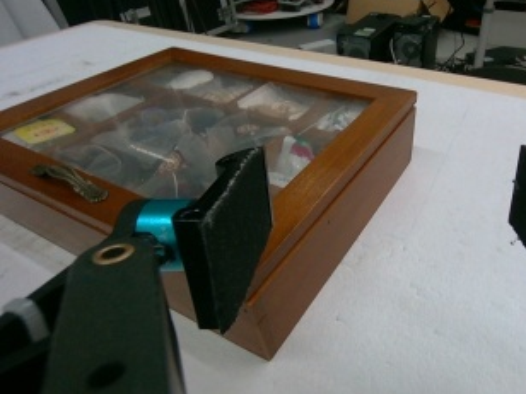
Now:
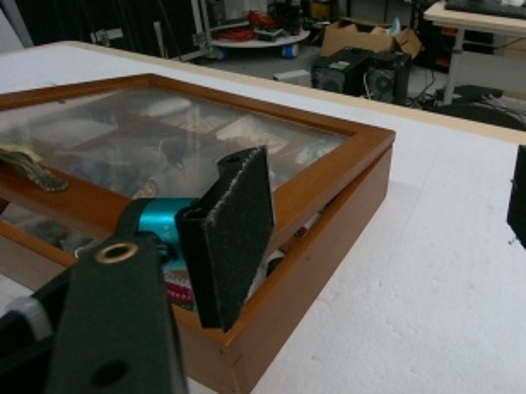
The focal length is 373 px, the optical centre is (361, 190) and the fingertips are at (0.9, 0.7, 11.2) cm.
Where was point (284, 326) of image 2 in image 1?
[308, 288]
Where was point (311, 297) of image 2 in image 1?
[335, 260]
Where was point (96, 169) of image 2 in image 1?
[123, 142]
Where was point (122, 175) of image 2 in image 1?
[147, 146]
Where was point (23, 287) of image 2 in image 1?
[67, 252]
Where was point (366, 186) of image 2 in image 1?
[387, 152]
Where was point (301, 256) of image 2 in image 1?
[322, 220]
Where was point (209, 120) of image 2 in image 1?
[231, 90]
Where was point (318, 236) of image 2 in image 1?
[339, 199]
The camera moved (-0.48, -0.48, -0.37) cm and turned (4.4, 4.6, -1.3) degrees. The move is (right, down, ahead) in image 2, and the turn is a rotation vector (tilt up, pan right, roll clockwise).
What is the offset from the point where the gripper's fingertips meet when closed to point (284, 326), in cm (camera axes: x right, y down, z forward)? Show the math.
In image 1: (308, 288)
Lens distortion: small
With the camera's turn undone = (308, 288) rotated by (-4.4, -4.6, 1.3) degrees = (273, 319)
Disparity in x = 273 - 284 = -11 px
Pixels from centre = 273 - 361 = -88 px
Depth = (focal length * move right - pixels from centre * move ahead) / disparity = (373 * (-0.48) - (-88) * (-0.37)) / (-11) = (-179.04 - 32.56) / (-11) = -211.6 / (-11) = 19.2 cm
Right of the camera = (x - centre x) * depth / focal length = (284 - 361) * 19.2 / 373 = -4.0 cm
Down from the camera = (y - centre y) * depth / focal length = (326 - 190) * 19.2 / 373 = 7.0 cm
Offset = (right, down, depth) - fingertips = (-4.0, 7.0, 19.2) - (0.9, 0.7, 11.2) = (-4.9, 6.3, 8.0) cm
Between the fingers? no
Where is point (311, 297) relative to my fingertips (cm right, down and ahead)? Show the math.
In image 1: (335, 260)
Lens distortion: small
With the camera's turn undone = (335, 260) rotated by (-4.4, -4.6, 1.3) degrees = (302, 290)
Disparity in x = 302 - 311 = -9 px, too small to triangulate
Depth ≈ 22.2 cm
Right of the camera = (x - centre x) * depth / focal length = (311 - 361) * 22.2 / 373 = -3.0 cm
Down from the camera = (y - centre y) * depth / focal length = (297 - 190) * 22.2 / 373 = 6.4 cm
Offset = (right, down, depth) - fingertips = (-3.0, 6.4, 22.2) - (0.9, 0.7, 11.2) = (-3.9, 5.7, 11.0) cm
Between the fingers? no
